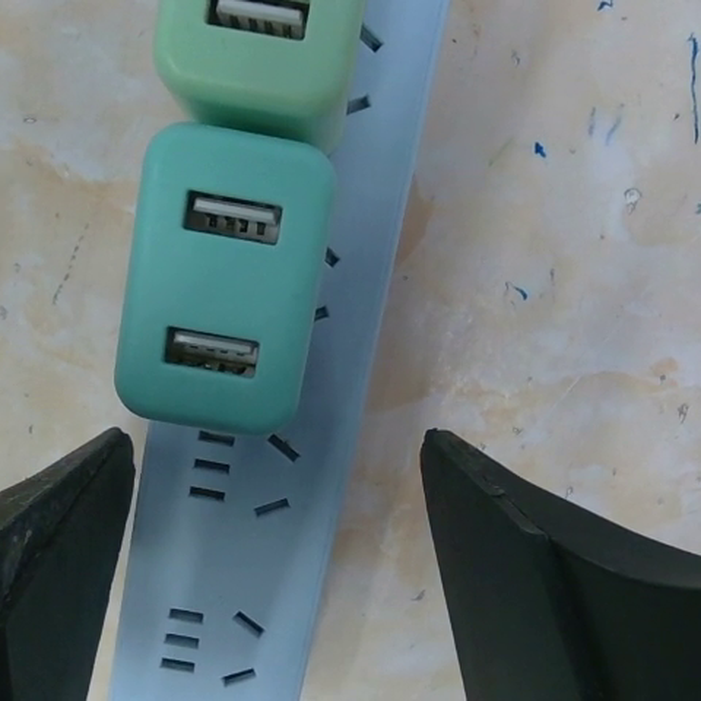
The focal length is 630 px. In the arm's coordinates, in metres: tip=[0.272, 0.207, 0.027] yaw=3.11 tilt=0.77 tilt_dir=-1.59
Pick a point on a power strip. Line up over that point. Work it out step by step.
Power strip: at (240, 495)
Where the gripper would land: (281, 441)
Offset right in the image ≈ -0.008 m
Offset up in the image ≈ -0.009 m
Image right, in the arm's axes = (cos(yaw), sin(yaw)) = (cos(3.11), sin(3.11)) = (-1.000, 0.032)
Image up, in the arm's axes = (-sin(yaw), cos(yaw)) = (-0.032, -1.000)
Move = offset right * image right + offset up * image up = -0.008 * (-1.000, 0.032) + (-0.009) * (-0.032, -1.000) = (0.008, 0.009) m
Goal = tip + move = (0.272, 0.207) + (0.008, 0.009) = (0.280, 0.216) m
Length of the move = sqrt(0.008^2 + 0.009^2) = 0.012 m
Lined up before the move (within 0.02 m)? 0.012 < 0.02, so yes
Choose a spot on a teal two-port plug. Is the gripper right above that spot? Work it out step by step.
Teal two-port plug: at (235, 186)
Where the gripper would land: (281, 441)
Offset right in the image ≈ -0.005 m
Offset up in the image ≈ 0.048 m
Image right, in the arm's axes = (cos(yaw), sin(yaw)) = (cos(3.11), sin(3.11)) = (-1.000, 0.032)
Image up, in the arm's axes = (-sin(yaw), cos(yaw)) = (-0.032, -1.000)
Move = offset right * image right + offset up * image up = -0.005 * (-1.000, 0.032) + 0.048 * (-0.032, -1.000) = (0.003, -0.048) m
Goal = tip + move = (0.272, 0.207) + (0.003, -0.048) = (0.275, 0.159) m
Length of the move = sqrt(0.003^2 + (-0.048)^2) = 0.048 m
Lined up (within 0.02 m)? 0.048 >= 0.02, so no
